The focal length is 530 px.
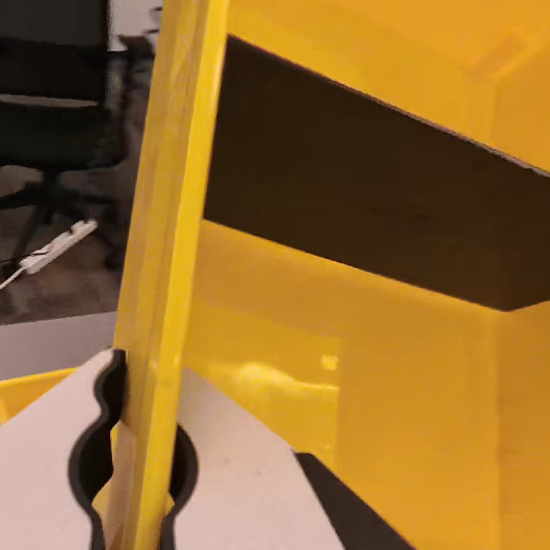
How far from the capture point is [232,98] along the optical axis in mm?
160

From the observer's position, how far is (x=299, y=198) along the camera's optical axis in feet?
0.654

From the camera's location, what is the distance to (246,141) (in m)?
0.174

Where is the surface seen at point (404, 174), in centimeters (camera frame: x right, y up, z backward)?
(3.7, 2.8, -19.3)

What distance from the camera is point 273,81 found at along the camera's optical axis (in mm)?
159

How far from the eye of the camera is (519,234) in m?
0.223

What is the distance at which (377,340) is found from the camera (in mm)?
236

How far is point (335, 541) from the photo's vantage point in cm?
7.5

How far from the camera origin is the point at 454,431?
24.3 centimetres

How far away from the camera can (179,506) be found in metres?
0.081
